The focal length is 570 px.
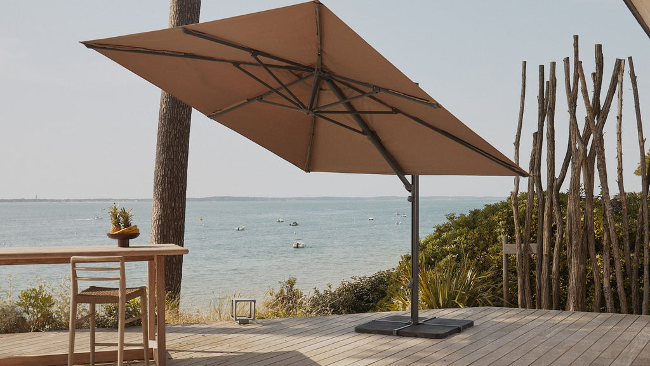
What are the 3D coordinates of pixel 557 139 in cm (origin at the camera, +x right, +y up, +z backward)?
(267, 50, -649)

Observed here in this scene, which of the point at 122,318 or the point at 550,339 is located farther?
the point at 550,339

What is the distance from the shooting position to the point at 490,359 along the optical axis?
3.86 m

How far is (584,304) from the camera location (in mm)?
5723

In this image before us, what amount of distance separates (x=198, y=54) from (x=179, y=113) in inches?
138

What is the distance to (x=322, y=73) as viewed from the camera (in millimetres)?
3568

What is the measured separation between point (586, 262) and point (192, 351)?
422 cm

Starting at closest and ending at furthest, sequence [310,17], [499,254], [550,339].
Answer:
1. [310,17]
2. [550,339]
3. [499,254]

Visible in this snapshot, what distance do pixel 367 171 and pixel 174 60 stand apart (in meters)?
2.08

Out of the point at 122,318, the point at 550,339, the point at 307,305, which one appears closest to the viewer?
the point at 122,318

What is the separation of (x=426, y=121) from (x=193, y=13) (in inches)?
164

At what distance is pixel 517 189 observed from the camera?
233 inches

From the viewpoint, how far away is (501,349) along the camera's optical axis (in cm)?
413

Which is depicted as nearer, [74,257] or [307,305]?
[74,257]

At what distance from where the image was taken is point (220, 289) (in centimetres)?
2344

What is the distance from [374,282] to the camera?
8.04m

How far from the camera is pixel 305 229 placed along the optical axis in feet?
140

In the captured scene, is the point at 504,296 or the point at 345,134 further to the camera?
the point at 504,296

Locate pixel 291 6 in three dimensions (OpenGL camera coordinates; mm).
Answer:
(-167, 867, -2787)

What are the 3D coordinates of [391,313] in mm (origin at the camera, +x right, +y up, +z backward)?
(658, -1294, -5617)

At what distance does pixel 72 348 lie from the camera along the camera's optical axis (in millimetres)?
3441

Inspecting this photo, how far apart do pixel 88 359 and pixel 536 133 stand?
15.1ft

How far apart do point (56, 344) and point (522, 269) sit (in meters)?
4.52
